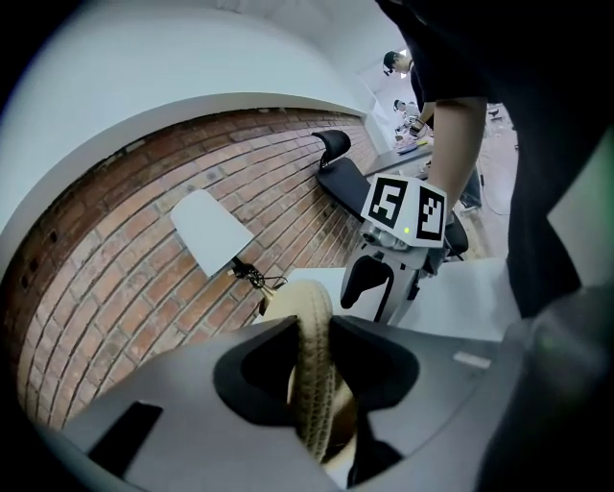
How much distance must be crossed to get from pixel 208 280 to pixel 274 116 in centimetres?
86.3

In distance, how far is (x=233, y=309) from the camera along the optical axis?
1.373 ft

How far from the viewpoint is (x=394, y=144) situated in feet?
6.86

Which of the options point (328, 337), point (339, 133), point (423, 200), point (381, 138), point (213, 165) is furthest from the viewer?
point (381, 138)

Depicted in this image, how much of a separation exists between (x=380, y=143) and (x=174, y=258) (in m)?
2.75

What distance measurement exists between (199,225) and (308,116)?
108.1 cm

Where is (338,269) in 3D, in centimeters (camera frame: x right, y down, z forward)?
(8.6, 7.2, 42.4)

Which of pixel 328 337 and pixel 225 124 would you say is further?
pixel 225 124

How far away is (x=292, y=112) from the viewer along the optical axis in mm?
736

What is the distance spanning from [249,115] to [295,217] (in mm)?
557

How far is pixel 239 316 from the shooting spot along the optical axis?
0.43 m

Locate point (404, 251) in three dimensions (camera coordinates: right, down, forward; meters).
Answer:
(0.112, 0.007, 0.153)

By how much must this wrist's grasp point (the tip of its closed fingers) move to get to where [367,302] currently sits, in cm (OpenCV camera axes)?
(11.8, 6.9, 17.9)

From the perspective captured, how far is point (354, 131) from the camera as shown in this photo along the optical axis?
1.44 m

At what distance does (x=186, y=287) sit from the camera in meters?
0.34

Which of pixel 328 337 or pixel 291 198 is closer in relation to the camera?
pixel 328 337

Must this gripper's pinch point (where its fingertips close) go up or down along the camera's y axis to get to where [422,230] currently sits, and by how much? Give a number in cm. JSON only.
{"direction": "up", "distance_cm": 6.9}

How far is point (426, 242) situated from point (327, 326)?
128 mm

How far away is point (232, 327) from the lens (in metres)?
0.41

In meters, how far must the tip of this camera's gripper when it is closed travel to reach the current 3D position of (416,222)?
0.12

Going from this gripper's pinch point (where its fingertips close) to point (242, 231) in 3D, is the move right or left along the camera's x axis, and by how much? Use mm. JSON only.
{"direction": "left", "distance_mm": 174}

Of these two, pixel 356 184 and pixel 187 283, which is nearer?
pixel 187 283

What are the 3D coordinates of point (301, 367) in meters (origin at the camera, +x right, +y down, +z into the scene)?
(-0.006, 0.096, 0.094)

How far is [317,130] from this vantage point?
0.89 meters

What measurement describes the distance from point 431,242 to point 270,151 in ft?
2.34

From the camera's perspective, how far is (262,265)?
51.3 centimetres

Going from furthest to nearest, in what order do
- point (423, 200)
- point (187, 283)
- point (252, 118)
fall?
1. point (252, 118)
2. point (187, 283)
3. point (423, 200)
